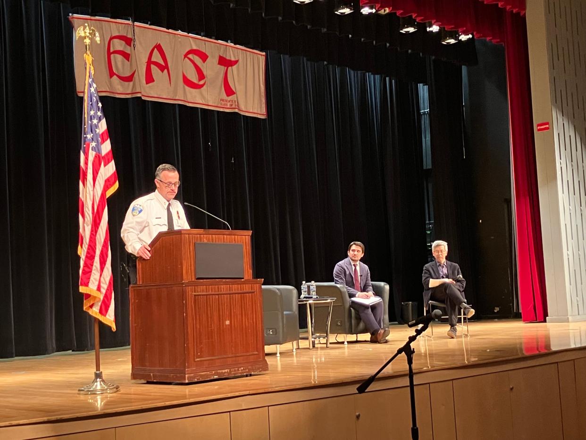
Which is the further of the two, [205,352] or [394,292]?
[394,292]

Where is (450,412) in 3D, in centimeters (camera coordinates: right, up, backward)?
(91, -111, -423)

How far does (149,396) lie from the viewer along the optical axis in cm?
362

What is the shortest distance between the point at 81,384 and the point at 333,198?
6.36m

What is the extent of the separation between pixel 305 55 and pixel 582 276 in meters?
4.48

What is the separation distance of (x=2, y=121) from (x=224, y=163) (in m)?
2.82

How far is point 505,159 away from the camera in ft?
35.8

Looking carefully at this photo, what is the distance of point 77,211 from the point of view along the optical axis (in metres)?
7.90

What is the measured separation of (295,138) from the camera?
1021 centimetres

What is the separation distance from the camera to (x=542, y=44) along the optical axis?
358 inches

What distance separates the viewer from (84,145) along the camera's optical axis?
169 inches

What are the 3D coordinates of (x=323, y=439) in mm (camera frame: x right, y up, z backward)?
(154, -1106, -3680)

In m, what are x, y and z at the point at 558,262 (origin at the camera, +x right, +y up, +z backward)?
(3.27, -0.53, -8.97)

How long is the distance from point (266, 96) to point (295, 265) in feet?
7.69

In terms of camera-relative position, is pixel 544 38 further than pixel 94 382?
Yes

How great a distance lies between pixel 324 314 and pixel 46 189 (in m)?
3.25

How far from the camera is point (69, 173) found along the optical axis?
792cm

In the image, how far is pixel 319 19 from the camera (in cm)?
846

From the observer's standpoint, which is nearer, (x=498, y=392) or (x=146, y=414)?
(x=146, y=414)

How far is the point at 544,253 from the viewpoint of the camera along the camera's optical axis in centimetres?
911

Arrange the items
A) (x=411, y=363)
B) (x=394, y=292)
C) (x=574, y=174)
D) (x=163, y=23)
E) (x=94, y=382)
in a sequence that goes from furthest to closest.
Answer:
(x=394, y=292), (x=574, y=174), (x=163, y=23), (x=94, y=382), (x=411, y=363)

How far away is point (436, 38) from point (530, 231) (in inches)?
115

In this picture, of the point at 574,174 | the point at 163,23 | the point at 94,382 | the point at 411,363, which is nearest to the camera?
the point at 411,363
